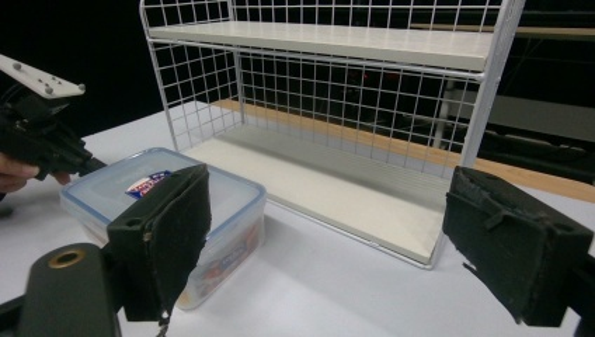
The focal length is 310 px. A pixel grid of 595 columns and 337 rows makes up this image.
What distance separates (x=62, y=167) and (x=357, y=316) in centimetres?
34.9

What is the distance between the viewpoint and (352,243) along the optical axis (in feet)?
1.09

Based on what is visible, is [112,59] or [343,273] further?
[112,59]

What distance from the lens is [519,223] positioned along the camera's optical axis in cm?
6.8

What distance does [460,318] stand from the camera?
25.4cm

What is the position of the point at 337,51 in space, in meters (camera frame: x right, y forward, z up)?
(0.035, 0.263, 0.101)

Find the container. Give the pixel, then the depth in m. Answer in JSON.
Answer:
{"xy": [232, 201], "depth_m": 0.284}

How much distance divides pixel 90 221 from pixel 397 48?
0.999 feet

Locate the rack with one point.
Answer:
[330, 106]

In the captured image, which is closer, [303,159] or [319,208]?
[319,208]

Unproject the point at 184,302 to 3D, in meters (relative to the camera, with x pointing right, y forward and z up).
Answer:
(-0.094, 0.254, -0.113)

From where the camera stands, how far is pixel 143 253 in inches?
2.46

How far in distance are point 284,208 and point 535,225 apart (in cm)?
33.0

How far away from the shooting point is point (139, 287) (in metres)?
0.07

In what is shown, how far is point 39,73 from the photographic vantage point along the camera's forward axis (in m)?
0.33

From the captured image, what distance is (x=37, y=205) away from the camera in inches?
15.55

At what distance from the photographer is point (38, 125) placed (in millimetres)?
332

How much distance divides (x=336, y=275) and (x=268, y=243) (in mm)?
82

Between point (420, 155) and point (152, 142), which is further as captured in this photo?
point (152, 142)
